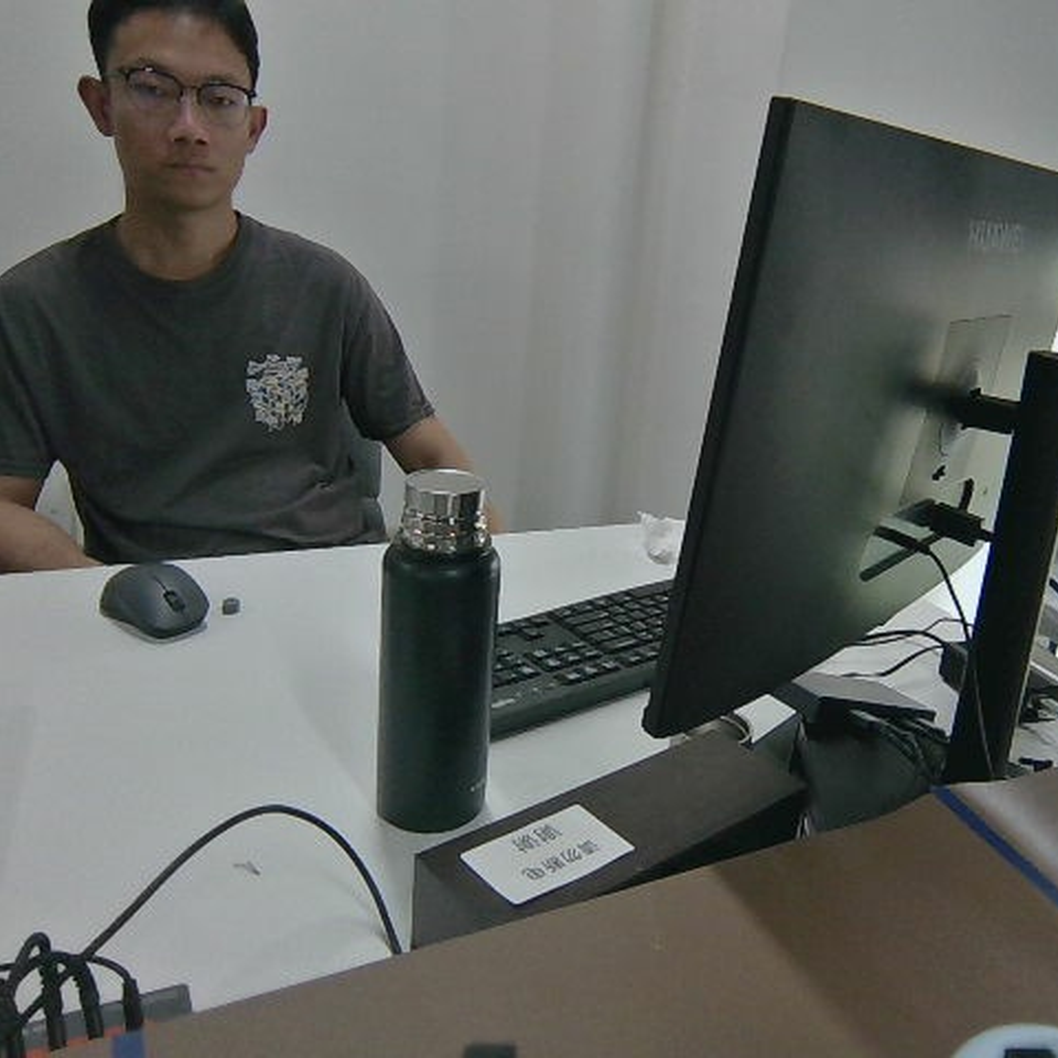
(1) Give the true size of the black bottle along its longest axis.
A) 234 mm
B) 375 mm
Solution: A
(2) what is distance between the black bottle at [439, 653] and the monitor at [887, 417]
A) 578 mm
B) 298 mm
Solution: B
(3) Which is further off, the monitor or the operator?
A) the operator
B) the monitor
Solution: A
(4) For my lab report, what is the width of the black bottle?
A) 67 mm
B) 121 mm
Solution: A
